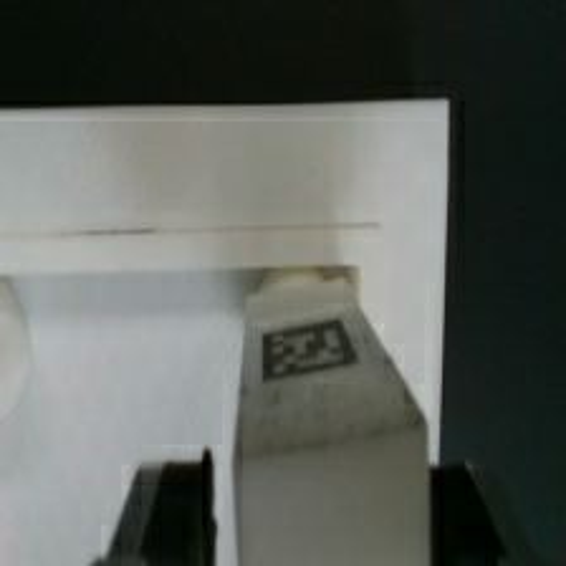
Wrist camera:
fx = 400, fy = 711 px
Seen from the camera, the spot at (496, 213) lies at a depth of 15 cm.
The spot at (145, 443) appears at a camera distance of 15 cm.
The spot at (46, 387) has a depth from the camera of 15 cm.
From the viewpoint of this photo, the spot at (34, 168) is 11 cm away.
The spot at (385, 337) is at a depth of 13 cm.
